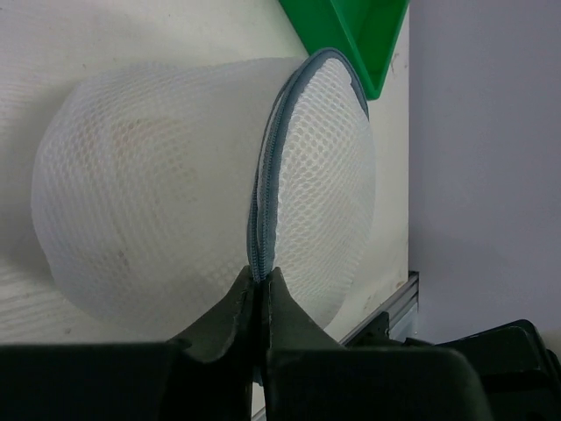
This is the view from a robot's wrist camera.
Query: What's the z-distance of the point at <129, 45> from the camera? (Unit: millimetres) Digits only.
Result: 234
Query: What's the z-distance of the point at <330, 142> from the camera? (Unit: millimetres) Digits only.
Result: 167
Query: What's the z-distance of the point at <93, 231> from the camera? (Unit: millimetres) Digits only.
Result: 159
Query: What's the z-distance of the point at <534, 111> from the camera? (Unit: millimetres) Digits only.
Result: 613
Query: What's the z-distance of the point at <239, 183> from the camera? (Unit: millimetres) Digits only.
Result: 143
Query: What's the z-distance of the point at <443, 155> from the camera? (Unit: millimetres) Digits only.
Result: 712
